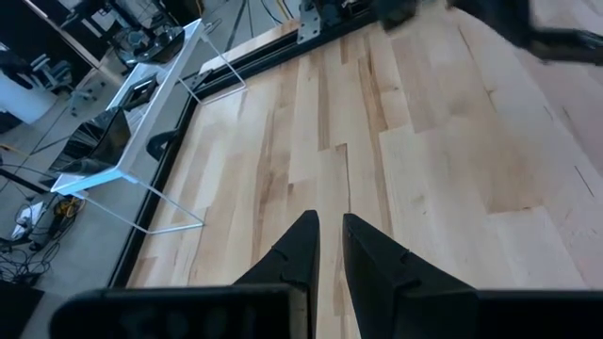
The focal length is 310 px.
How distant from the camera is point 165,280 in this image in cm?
42.8

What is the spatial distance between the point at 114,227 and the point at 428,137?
8.358 feet

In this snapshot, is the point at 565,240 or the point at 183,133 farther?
the point at 183,133

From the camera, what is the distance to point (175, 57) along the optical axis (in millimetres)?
507

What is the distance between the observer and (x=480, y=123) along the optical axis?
0.339 m

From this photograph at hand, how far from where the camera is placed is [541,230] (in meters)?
0.253

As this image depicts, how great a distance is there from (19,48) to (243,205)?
497.2 cm

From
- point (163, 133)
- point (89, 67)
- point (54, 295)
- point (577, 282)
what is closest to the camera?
point (577, 282)

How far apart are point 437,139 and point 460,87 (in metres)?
0.087

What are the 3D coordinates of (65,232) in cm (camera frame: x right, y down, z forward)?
(-208.5, 52.2, 263.5)

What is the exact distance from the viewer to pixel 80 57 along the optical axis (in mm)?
4072

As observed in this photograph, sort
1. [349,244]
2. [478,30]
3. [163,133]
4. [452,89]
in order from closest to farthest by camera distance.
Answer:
[349,244] < [452,89] < [478,30] < [163,133]

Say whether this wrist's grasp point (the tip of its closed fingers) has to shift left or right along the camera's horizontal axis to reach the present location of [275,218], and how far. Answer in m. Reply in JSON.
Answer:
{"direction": "left", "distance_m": 0.048}

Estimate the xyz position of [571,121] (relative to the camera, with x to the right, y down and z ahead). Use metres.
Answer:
(0.259, -0.049, 0.293)

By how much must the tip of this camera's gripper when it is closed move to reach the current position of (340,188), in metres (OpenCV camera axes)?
(0.035, 0.001, 0.268)

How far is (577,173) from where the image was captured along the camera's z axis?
26.5 cm

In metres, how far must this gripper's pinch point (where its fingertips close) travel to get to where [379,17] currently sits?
0.240

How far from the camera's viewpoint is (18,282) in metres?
2.310

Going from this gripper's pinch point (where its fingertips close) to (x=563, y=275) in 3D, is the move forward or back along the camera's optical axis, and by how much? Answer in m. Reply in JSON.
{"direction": "forward", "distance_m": 0.120}

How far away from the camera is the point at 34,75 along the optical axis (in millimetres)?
3884

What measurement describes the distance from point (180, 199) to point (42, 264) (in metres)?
2.861

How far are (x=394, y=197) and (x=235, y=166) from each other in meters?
0.278

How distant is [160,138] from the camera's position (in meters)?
0.644

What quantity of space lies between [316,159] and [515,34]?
0.258m

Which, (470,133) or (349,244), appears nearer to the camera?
(349,244)

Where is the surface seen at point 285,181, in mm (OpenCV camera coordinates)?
(-27, 13, 431)

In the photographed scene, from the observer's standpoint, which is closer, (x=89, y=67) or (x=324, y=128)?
(x=324, y=128)
